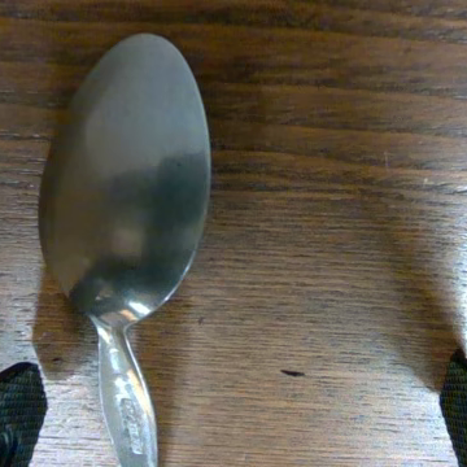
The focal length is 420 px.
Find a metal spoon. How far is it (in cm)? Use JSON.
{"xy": [125, 186], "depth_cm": 6.9}
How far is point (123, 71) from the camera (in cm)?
6.4
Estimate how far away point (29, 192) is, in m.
0.08
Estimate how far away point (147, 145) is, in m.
0.07
